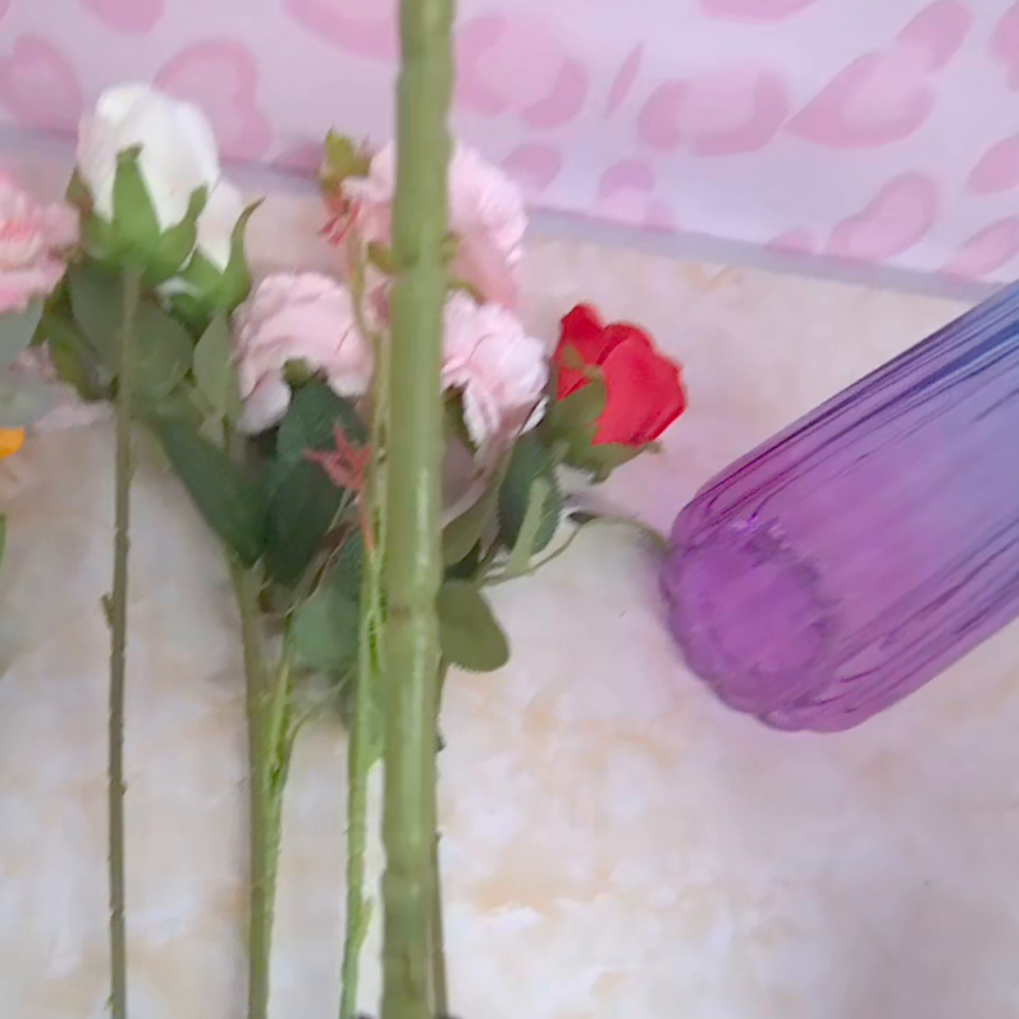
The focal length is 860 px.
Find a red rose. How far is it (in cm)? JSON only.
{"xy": [613, 352], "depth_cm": 34.7}
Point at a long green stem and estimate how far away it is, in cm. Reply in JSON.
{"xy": [127, 347], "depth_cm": 30.4}
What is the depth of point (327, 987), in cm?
27.1
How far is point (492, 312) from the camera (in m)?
0.324
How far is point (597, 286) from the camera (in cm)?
43.1
